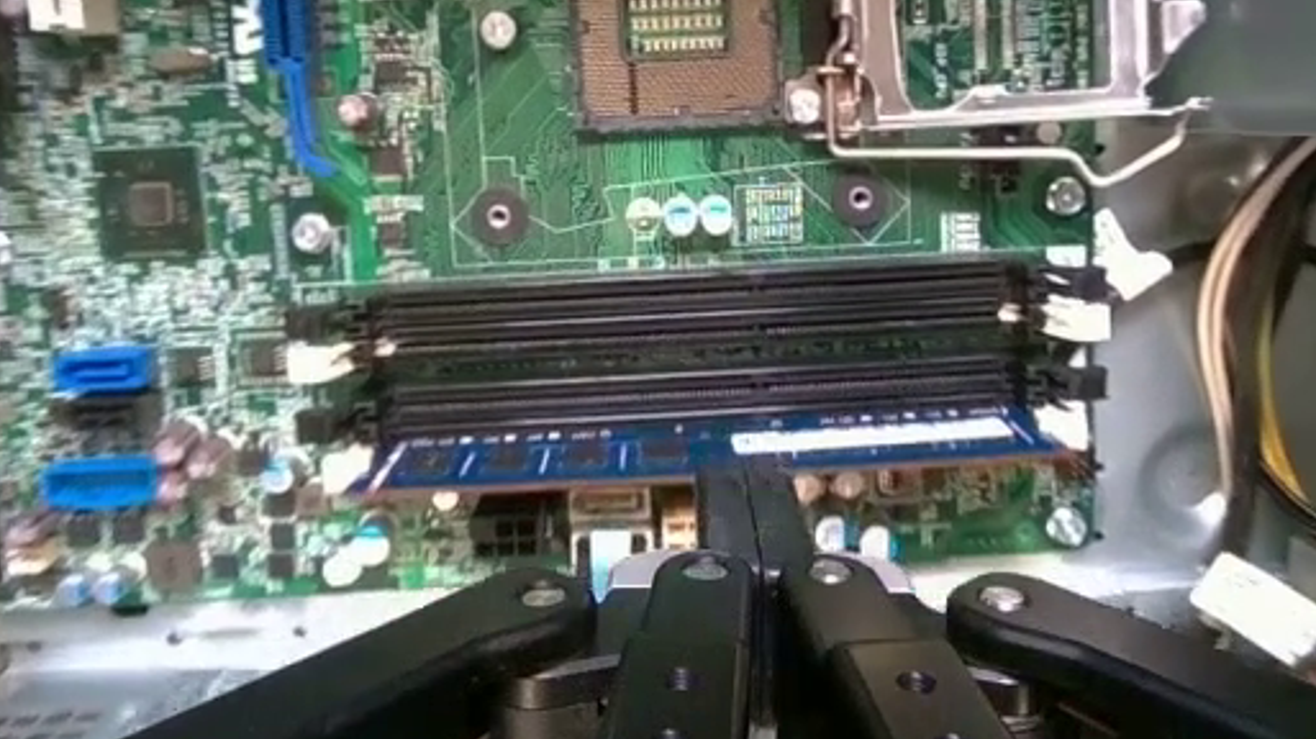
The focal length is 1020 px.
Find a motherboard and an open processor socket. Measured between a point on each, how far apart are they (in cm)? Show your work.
Motherboard: at (491, 155), depth ~ 20.9 cm
Open processor socket: at (678, 24), depth ~ 20.6 cm
Gap across the image ~ 4.7 cm
Depth gap = 20.9 - 20.6 = 0.3 cm
Distance = sqrt(gap across the image**2 + depth gap**2) = sqrt(4.7**2 + 0.3**2) = 4.7 cm
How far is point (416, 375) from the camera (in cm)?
20.8
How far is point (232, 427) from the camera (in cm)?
21.5
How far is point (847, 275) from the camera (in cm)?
20.9
